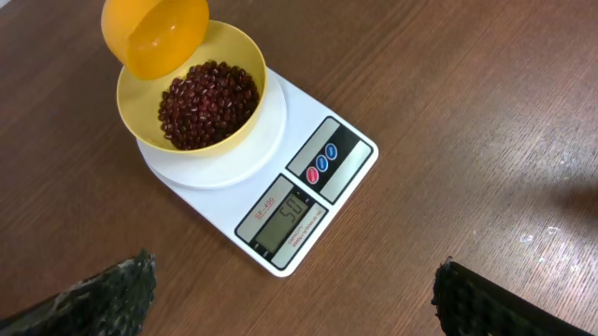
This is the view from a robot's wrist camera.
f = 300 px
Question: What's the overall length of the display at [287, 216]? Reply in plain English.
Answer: Lengthwise, the display at [287, 216] comes in at around 2.0 inches.

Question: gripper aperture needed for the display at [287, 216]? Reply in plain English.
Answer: The breadth of the display at [287, 216] is about 0.8 inches.

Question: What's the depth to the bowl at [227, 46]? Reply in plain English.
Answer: Looking through the camera, the bowl at [227, 46] is about 10.5 inches away.

